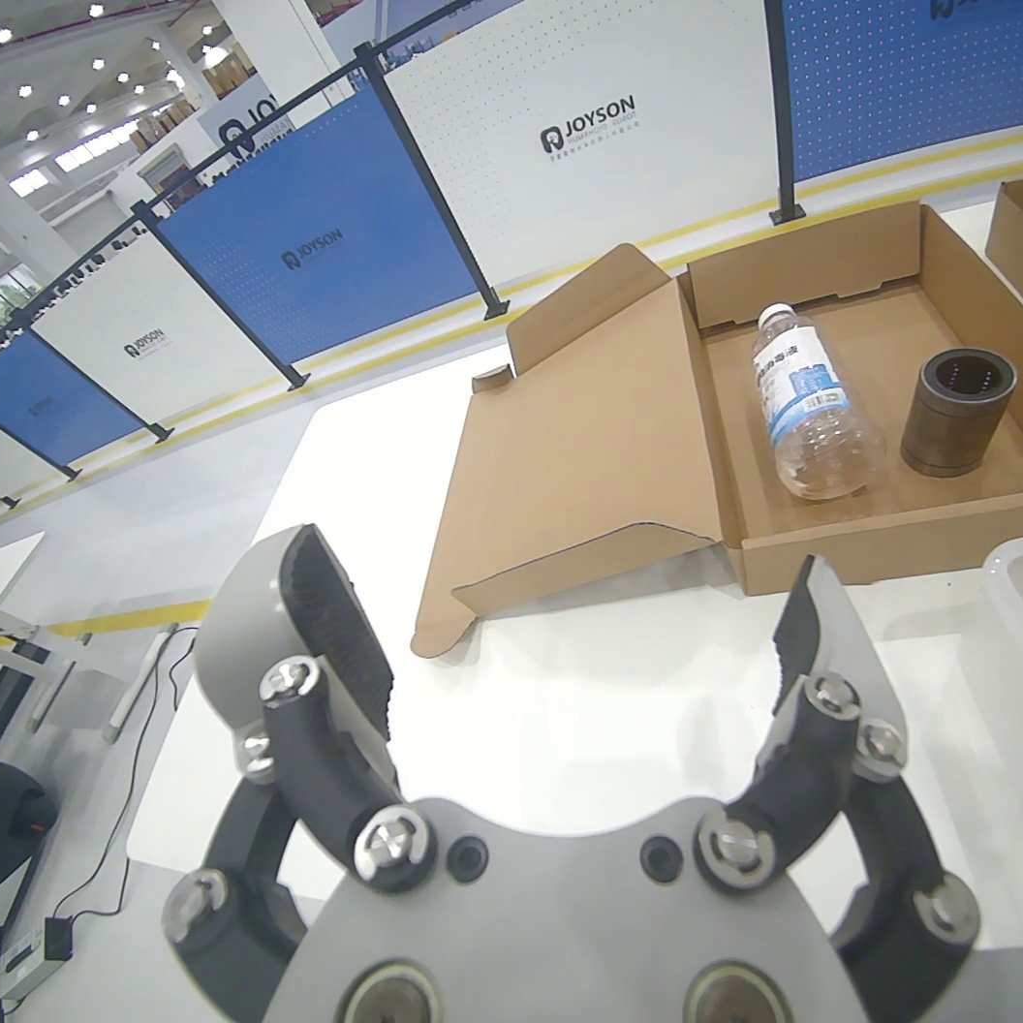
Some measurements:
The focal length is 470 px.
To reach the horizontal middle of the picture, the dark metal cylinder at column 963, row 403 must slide left.
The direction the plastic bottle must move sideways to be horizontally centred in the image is left.
